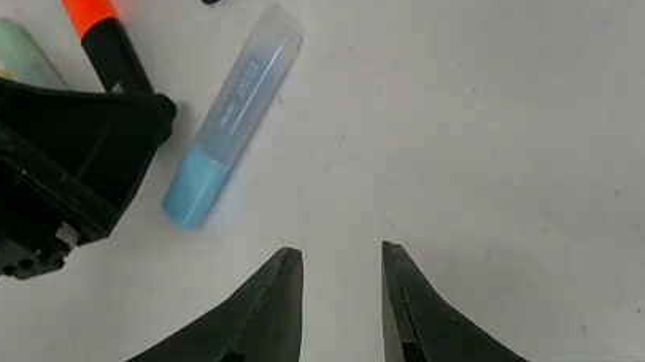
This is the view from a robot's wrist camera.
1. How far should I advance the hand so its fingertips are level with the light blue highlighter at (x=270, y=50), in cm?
14.3 centimeters
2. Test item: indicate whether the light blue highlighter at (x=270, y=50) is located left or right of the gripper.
Left
